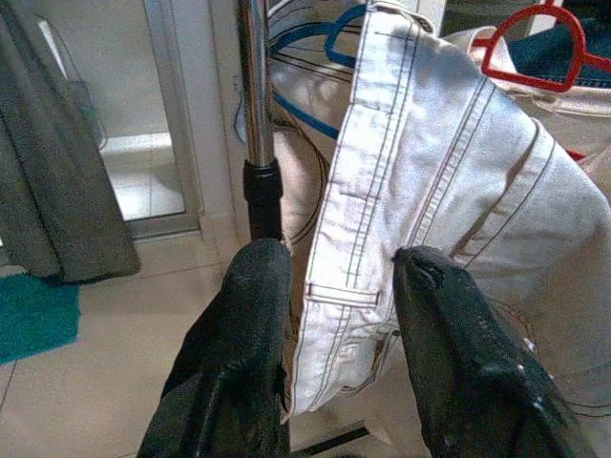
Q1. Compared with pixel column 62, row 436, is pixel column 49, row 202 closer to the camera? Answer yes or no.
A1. no

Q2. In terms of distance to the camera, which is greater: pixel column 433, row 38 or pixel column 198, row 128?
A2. pixel column 198, row 128

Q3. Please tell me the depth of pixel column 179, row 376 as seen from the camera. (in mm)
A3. 62

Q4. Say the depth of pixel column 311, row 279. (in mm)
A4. 258

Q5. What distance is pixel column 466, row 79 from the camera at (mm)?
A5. 230

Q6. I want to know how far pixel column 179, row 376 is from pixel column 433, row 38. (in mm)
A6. 239

